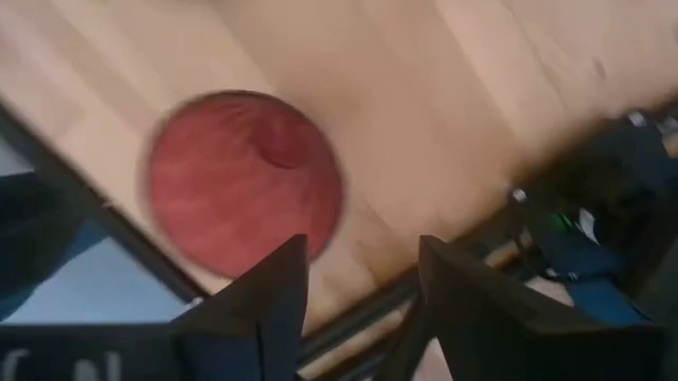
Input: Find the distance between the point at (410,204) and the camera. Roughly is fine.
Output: ~322mm.
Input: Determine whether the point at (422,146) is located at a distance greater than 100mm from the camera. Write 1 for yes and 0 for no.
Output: 1
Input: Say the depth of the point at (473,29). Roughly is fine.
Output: ~269mm.
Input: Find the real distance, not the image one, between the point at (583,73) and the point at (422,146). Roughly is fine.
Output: ~141mm.
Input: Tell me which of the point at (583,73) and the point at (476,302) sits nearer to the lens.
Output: The point at (476,302).
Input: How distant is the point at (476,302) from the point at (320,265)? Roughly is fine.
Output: ~279mm.
